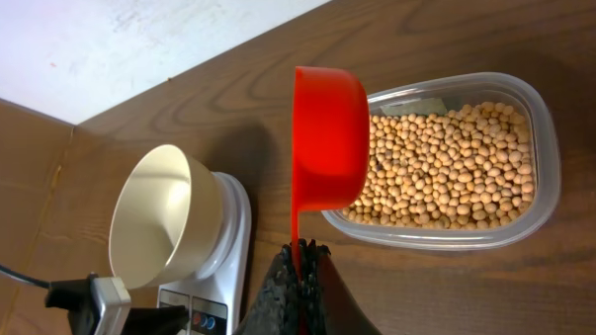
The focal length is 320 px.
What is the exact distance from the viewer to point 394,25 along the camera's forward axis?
36.6 centimetres

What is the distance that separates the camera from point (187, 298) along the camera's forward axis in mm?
402

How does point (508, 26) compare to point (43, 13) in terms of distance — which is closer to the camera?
point (508, 26)

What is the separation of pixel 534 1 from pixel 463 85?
5.52 inches

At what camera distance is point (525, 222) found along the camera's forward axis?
18.0 cm

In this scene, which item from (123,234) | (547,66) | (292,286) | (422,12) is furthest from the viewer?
(123,234)

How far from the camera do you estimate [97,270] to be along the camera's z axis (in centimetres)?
61.6

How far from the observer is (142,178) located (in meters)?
0.421

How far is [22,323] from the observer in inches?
30.01

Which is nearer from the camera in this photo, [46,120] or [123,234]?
[123,234]

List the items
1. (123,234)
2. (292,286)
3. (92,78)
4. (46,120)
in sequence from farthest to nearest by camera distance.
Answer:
(46,120) → (92,78) → (123,234) → (292,286)

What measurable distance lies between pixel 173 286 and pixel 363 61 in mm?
375

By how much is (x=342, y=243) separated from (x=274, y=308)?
264 millimetres

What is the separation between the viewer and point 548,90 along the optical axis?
257 millimetres

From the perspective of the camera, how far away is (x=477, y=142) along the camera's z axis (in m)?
0.230

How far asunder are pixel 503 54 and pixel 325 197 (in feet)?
0.917

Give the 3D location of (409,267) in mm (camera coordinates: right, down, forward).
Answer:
(96, 86, 278)

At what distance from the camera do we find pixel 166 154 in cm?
39.5

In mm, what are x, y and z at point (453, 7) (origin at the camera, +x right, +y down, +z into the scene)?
(160, -165, 329)

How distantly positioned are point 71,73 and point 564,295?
2.872 ft

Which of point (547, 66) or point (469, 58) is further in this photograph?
point (469, 58)

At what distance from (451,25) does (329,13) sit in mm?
174

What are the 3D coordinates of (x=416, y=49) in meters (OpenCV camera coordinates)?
(0.126, -0.125, 0.339)
